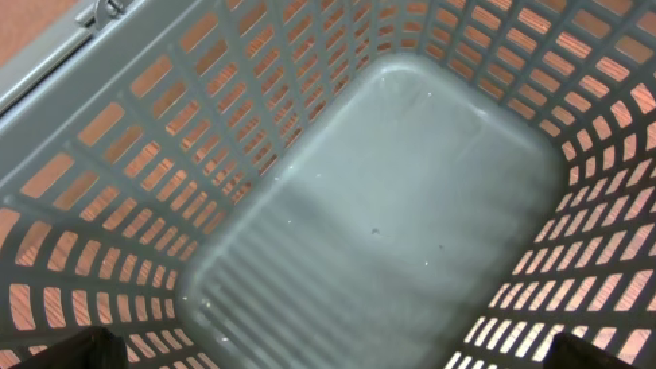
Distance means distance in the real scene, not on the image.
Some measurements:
distance between the spot at pixel (445,187) and the spot at pixel (363,181) ... 8.0cm
the spot at pixel (536,303) depth value ... 30.0cm
range to the spot at pixel (155,82) ... 23.3cm
lens-to-spot at pixel (111,233) distance ... 28.4cm
